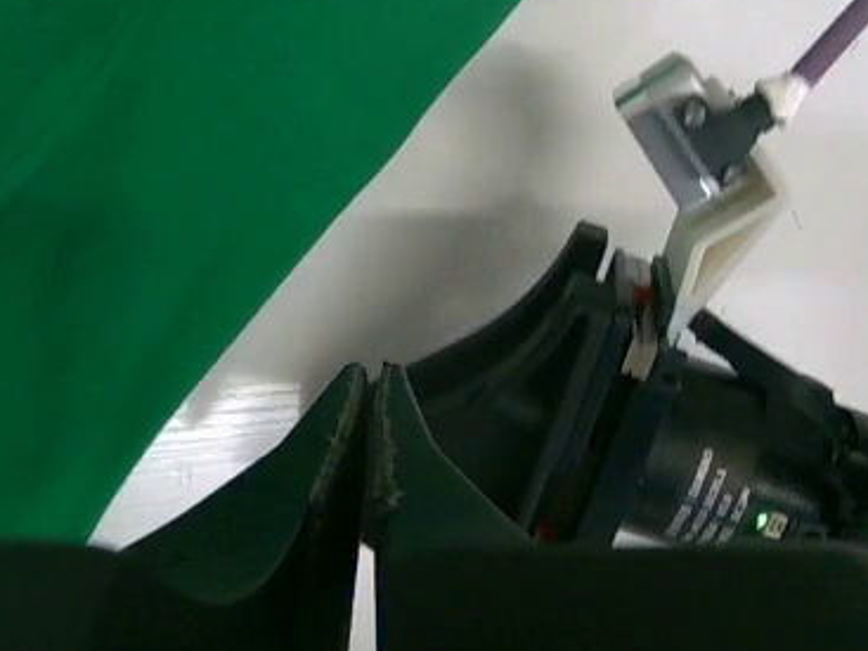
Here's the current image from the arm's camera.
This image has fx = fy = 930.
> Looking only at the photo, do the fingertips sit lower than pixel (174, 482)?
no
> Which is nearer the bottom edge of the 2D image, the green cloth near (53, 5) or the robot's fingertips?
the robot's fingertips
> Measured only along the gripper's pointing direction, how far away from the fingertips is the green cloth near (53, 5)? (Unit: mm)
116
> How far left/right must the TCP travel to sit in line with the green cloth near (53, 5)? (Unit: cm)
8.3 to the left
